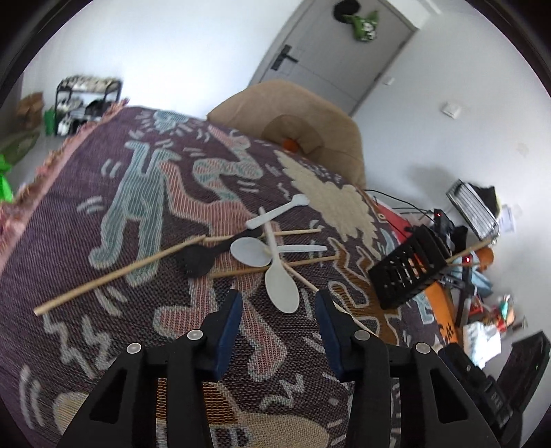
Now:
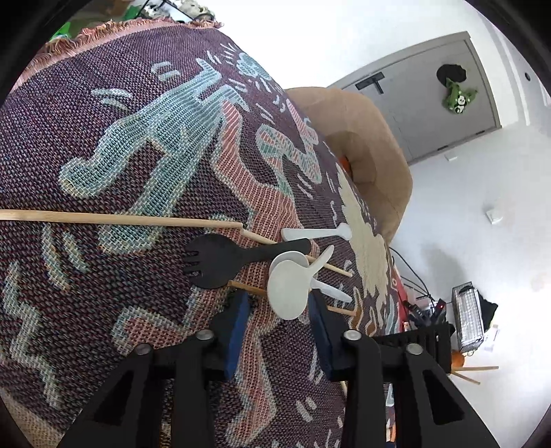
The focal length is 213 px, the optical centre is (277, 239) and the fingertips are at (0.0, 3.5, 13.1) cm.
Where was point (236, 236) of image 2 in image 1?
[205, 243]
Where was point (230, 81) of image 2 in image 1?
[157, 144]
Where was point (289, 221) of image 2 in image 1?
[241, 217]
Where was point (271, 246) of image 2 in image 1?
[230, 239]
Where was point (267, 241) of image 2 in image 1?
[227, 237]
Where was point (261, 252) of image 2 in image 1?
[225, 244]
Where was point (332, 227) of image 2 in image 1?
[286, 203]
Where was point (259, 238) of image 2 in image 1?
[220, 238]
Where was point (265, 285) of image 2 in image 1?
[237, 264]
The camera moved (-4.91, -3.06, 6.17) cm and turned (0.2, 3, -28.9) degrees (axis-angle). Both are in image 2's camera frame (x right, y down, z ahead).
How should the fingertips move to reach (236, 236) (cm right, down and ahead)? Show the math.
In image 1: (205, 243)
Lens distortion: too large to triangulate
Estimated depth ≈ 14.1 cm
Right of the camera = (x - centre x) · depth / focal length = (236 - 277) · 14.1 / 213 = -2.7 cm
Down from the camera = (y - centre y) · depth / focal length = (236 - 239) · 14.1 / 213 = -0.2 cm
Offset = (right, down, depth) - fingertips = (-2.7, -0.2, 14.1) - (0.0, 3.5, 13.1) = (-2.7, -3.7, 1.0) cm
If I closed now, would that point be between the fingertips? no
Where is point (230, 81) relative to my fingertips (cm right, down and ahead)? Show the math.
In image 1: (157, 144)
Lens distortion: too large to triangulate
Estimated depth ≈ 20.2 cm
Right of the camera ≈ -5.7 cm
Down from the camera ≈ -19.3 cm
Offset = (right, down, depth) - fingertips = (-5.7, -19.3, 20.2) - (0.0, 3.5, 13.1) = (-5.7, -22.8, 7.1) cm
If I closed now, would that point be between the fingertips? no
